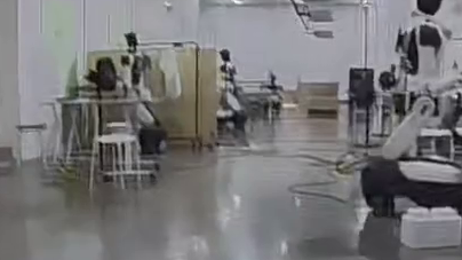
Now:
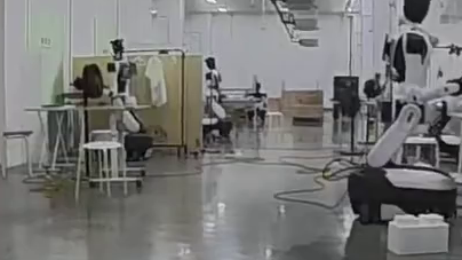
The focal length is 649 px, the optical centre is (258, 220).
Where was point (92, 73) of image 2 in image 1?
[105, 67]
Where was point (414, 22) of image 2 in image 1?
[427, 14]
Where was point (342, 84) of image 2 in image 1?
[357, 76]
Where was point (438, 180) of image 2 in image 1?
[452, 173]
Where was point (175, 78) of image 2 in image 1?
[189, 71]
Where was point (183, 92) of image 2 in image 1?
[198, 84]
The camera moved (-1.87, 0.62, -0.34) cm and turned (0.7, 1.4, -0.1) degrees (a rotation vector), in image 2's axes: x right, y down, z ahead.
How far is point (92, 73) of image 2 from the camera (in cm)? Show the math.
Same point in image 1: (105, 67)
Lens distortion: too large to triangulate
Depth ≈ 620.8 cm
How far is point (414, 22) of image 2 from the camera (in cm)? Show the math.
Same point in image 1: (427, 14)
Lens distortion: too large to triangulate
Depth ≈ 409.4 cm
